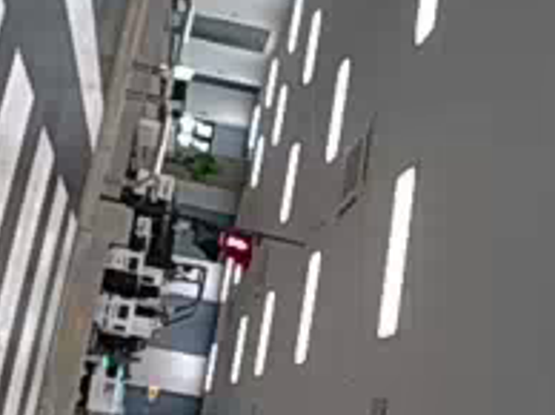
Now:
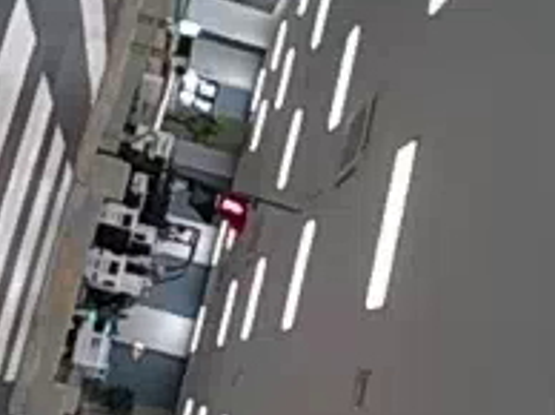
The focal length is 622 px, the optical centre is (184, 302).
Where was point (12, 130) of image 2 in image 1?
[16, 185]
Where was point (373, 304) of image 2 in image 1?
[384, 332]
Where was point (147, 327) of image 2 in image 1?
[160, 369]
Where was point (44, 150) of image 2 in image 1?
[47, 202]
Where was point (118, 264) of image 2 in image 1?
[128, 308]
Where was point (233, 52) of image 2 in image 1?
[227, 93]
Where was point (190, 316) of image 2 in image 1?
[202, 354]
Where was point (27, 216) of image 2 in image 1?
[34, 267]
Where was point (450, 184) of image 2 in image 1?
[452, 208]
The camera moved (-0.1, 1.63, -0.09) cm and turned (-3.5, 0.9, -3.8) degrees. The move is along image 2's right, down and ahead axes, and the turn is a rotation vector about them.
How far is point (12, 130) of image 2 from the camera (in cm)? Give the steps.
Same point in image 1: (16, 185)
Lens distortion: small
Corrected for the turn = (16, 185) rotated by (3.5, -0.9, 3.8) degrees = (13, 133)
Disparity in y = 133 - 130 = 3 px, too small to triangulate
Estimated depth ≈ 388.3 cm
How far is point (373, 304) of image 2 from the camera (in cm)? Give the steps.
Same point in image 1: (384, 332)
Lens distortion: small
Corrected for the turn = (384, 332) rotated by (3.5, -0.9, 3.8) degrees = (372, 307)
Disparity in y = 307 - 304 = 3 px, too small to triangulate
Estimated depth ≈ 445.5 cm
